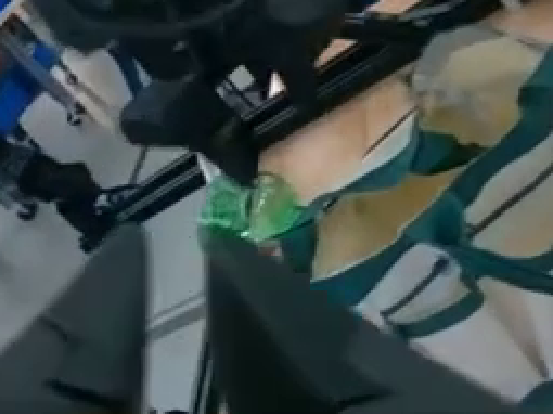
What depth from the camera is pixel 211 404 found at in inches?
22.21

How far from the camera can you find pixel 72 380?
0.199 feet

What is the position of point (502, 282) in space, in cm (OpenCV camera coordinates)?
(8.9, 3.0, 32.1)

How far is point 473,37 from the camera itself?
0.391 metres

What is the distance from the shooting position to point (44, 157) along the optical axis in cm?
86.5

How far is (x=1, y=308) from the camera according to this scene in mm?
3578

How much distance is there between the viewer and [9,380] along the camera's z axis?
0.195ft

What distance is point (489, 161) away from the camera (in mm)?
319

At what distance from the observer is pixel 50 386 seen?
59mm

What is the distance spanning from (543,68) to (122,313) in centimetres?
29.0

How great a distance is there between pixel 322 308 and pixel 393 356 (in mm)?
12

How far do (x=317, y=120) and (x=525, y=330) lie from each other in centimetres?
46.3

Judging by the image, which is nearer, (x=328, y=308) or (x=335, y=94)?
(x=328, y=308)

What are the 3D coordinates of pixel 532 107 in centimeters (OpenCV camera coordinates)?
(10.4, -4.3, 32.2)

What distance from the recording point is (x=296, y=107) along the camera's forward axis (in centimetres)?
79.8

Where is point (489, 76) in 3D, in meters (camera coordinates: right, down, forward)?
(0.104, -0.067, 0.384)

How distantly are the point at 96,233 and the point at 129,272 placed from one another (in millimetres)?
867

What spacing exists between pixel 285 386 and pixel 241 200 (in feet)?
1.721

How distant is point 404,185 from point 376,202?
1.8cm
